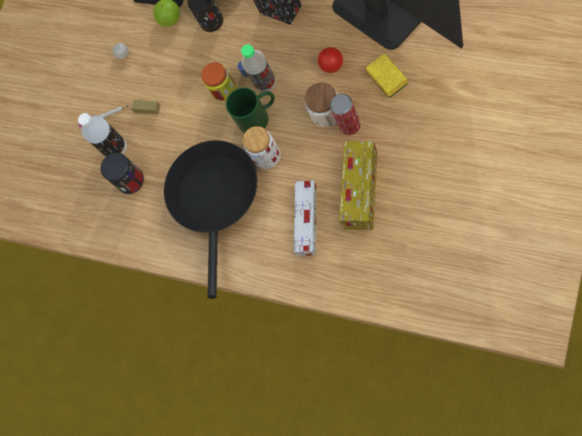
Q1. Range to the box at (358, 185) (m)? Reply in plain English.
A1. The depth of the box at (358, 185) is 2.11 metres.

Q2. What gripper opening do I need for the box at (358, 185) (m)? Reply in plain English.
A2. The width of the box at (358, 185) is 0.08 metres.

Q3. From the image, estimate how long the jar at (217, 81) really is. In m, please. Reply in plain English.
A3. The real-world length of the jar at (217, 81) comes to approximately 0.09 metres.

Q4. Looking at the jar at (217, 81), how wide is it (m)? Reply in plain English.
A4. A grasp on the jar at (217, 81) requires a jaw opening of about 0.07 metres.

